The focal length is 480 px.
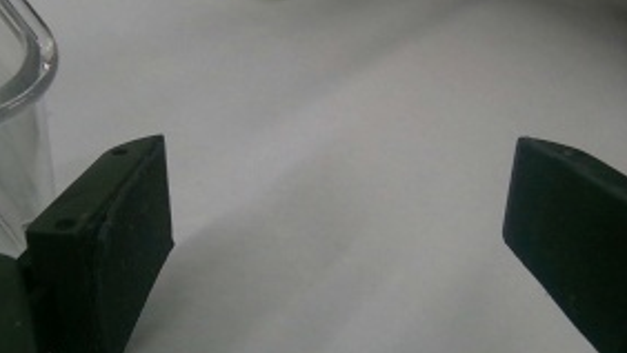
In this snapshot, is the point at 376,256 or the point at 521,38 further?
the point at 521,38

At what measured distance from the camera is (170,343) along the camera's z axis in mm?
115

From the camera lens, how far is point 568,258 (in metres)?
0.08

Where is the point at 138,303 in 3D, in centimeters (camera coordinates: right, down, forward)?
(-3.0, 2.2, 8.1)

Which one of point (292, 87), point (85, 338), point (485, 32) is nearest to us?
point (85, 338)

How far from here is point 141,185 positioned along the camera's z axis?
0.08 metres

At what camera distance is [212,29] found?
0.17 meters

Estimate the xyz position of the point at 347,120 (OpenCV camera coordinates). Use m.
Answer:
(0.012, -0.020, 0.171)

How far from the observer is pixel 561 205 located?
75 millimetres

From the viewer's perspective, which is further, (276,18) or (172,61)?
(276,18)

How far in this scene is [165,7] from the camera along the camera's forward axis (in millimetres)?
168

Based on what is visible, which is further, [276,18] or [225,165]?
[276,18]

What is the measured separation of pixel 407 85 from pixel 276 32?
0.182 ft

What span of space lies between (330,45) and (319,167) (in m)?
0.06

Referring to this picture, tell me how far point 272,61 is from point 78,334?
4.94 inches

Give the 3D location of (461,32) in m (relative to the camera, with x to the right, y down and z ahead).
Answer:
(0.068, -0.067, 0.223)

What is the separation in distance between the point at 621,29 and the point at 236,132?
0.24m

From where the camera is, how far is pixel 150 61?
0.505 feet

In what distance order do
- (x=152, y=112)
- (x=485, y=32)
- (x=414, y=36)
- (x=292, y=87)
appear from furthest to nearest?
(x=485, y=32)
(x=414, y=36)
(x=292, y=87)
(x=152, y=112)

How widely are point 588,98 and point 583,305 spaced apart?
0.607ft

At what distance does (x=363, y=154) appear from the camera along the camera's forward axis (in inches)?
6.53

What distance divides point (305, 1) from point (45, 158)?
120 mm

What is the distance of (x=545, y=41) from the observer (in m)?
0.24
